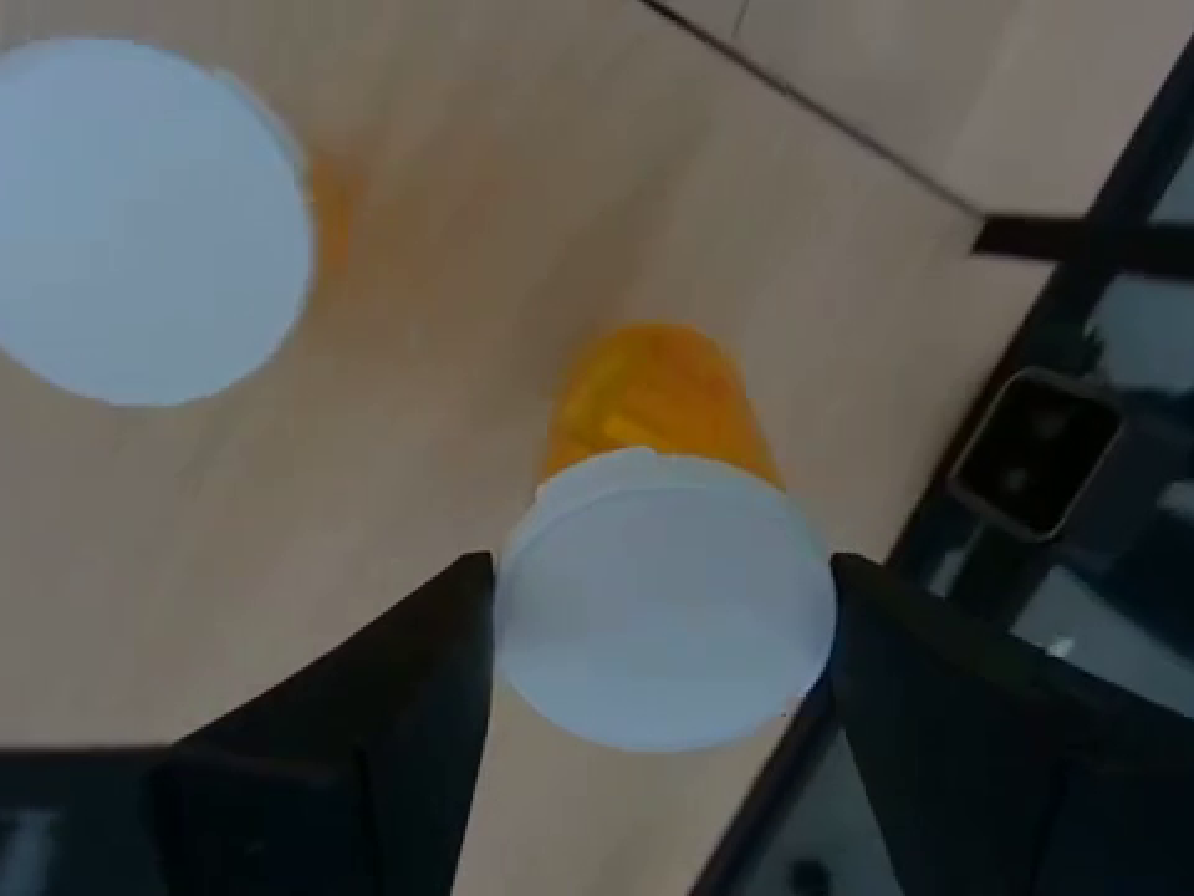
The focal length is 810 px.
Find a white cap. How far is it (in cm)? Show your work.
Pixel: (667, 588)
Opposite edges: (498, 574), (831, 634)
Span in pixels = sqrt((831 - 498)**2 + (634 - 574)**2) = 338 px
Real span ~ 4.1 cm
Distance from the camera = focal length * real span / span in pixels = 810 * 4.1 / 338 = 9.8 cm
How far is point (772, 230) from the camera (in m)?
0.22
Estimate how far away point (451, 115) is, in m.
0.17
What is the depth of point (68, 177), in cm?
10.1
